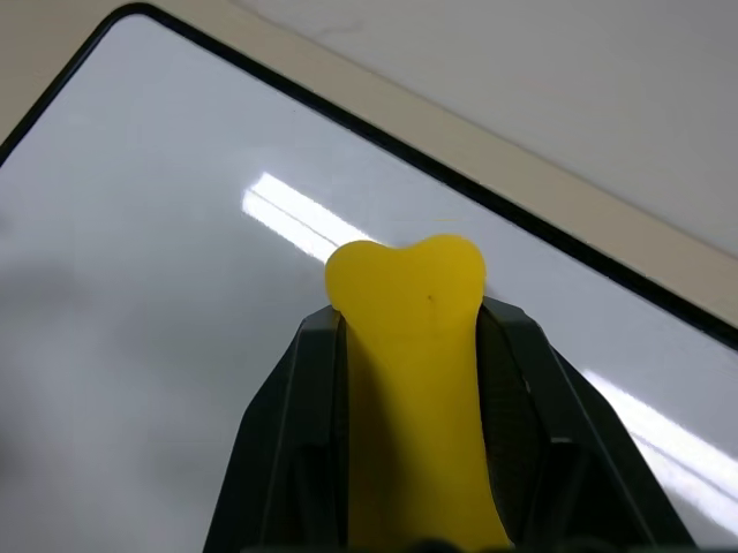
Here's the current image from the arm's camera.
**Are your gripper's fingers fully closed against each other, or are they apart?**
They are apart, with a yellow piece between them.

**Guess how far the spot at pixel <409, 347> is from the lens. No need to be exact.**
approx. 86 millimeters

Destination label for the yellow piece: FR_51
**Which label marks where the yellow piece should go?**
FR_51

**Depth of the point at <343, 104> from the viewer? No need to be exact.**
approx. 129 millimeters

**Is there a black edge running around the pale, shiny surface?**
Yes, there is.

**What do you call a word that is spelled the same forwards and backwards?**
It is called a palindrome.

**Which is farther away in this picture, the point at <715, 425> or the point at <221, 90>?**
the point at <221, 90>

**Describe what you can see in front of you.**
A smooth yellow piece with a two-lobed, bone-like end sits between two black gripper fingers. Behind it is a glossy, pale grey surface with a black edge and bright light reflections. Beyond that edge are a beige strip and an off-white area.

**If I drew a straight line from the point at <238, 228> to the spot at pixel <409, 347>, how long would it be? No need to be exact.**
approx. 64 millimeters

